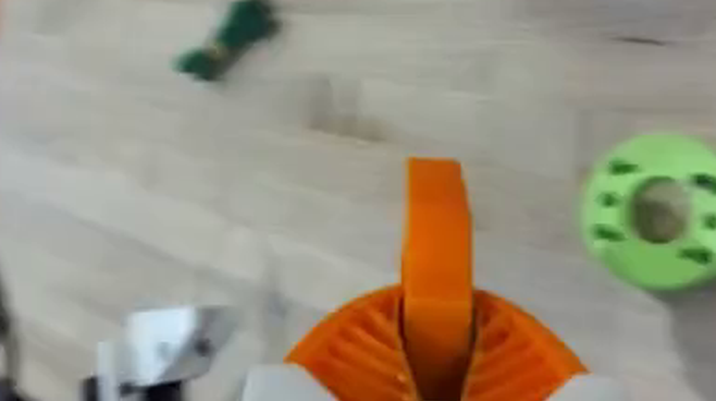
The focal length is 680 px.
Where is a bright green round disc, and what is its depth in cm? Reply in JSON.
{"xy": [672, 263], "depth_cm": 37.1}
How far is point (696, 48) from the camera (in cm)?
38.9
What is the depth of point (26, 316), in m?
0.746
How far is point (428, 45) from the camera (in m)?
0.485
